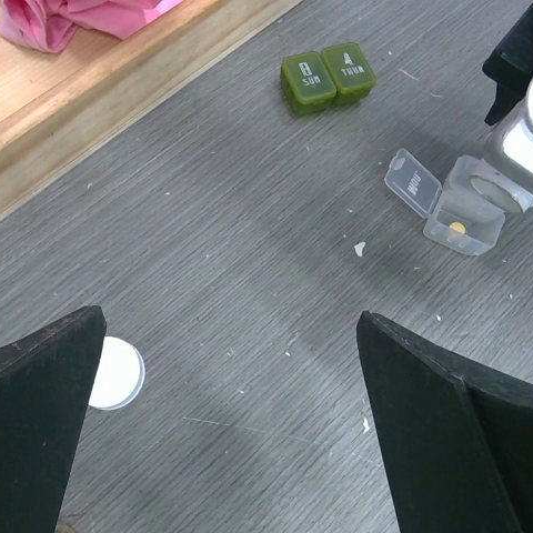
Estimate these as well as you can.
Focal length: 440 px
In reality, the green box seen at (308, 83) is 0.031 metres wide.
Relative to the camera, the green box seen at (308, 83) sits at a depth of 0.294 metres.
